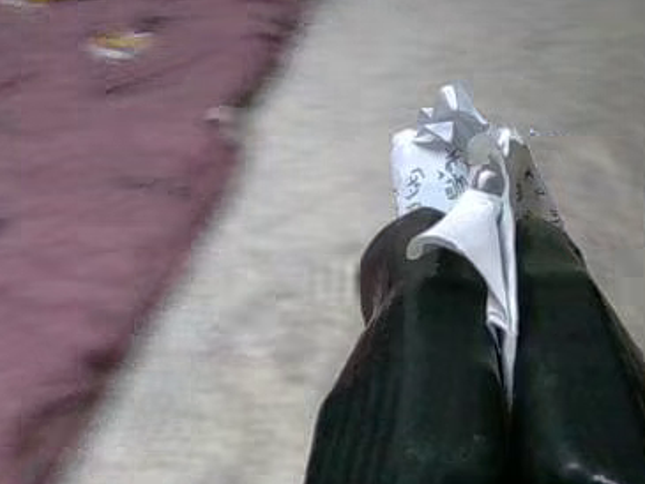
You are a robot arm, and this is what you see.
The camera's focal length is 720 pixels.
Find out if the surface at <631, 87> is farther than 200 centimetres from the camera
No
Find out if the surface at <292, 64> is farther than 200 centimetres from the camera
No
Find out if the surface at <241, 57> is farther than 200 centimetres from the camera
No
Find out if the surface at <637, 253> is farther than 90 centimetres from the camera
No
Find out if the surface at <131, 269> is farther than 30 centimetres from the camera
Yes
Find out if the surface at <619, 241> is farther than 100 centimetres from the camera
No
